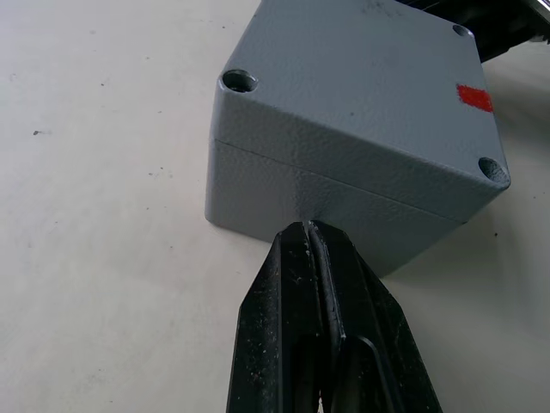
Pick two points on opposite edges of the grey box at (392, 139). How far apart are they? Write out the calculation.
Physical span ≈ 6.9 cm
Edge pixels: (216, 87), (508, 173)
Span in the image = √((508 - 216)² + (173 - 87)²) = 304 px
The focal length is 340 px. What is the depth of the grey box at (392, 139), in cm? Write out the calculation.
Depth = focal length × physical span / span in the image = 340 × 6.9 / 304 = 7.7 cm
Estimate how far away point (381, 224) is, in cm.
9.2
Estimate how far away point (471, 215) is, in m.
0.08
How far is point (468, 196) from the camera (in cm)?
7.9
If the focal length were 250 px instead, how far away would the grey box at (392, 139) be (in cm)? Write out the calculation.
Depth = focal length × physical span / span in the image = 250 × 6.9 / 304 = 5.7 cm
